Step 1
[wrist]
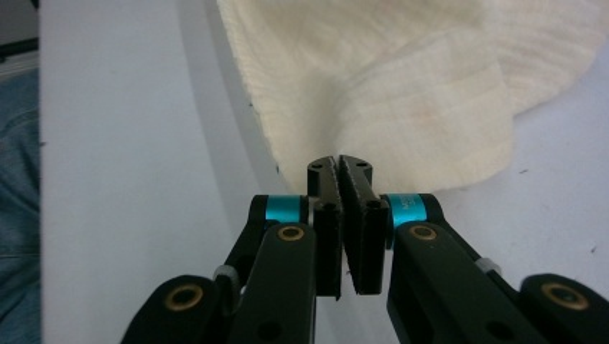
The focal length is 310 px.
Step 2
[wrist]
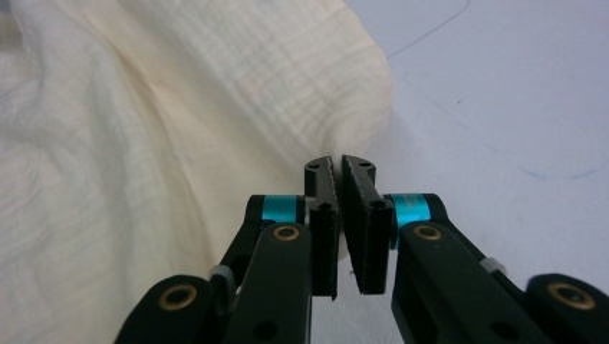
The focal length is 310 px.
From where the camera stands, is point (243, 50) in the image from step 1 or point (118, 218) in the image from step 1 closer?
point (118, 218) in the image from step 1
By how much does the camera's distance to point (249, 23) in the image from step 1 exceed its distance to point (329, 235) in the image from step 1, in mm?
around 112 mm
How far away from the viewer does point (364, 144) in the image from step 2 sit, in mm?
around 152 mm
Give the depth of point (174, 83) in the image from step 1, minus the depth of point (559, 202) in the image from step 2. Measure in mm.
38 mm
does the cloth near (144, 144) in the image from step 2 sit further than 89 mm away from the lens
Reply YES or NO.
YES
